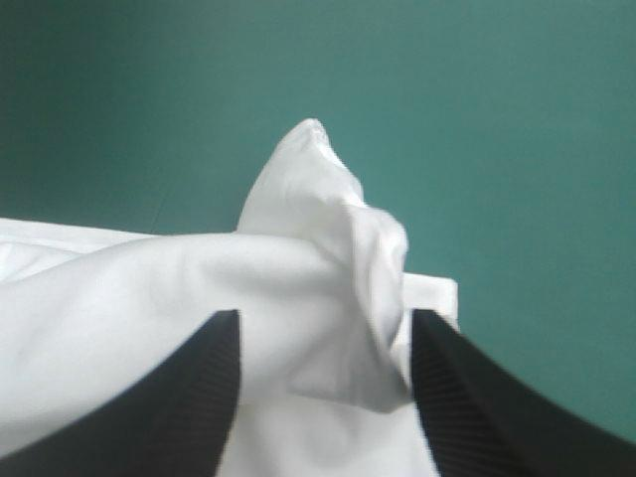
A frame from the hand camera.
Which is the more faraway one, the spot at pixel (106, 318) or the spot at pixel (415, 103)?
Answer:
spot at pixel (415, 103)
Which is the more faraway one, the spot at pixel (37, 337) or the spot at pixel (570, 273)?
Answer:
spot at pixel (570, 273)
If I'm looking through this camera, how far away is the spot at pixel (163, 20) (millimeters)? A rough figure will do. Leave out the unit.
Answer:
228
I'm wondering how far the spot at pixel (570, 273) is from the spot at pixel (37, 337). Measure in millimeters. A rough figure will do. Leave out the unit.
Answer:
224
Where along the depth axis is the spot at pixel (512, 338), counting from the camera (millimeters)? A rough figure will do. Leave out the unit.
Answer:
221
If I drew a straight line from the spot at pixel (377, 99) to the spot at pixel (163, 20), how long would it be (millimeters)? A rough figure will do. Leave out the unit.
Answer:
106
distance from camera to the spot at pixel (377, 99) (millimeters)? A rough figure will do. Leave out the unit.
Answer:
239
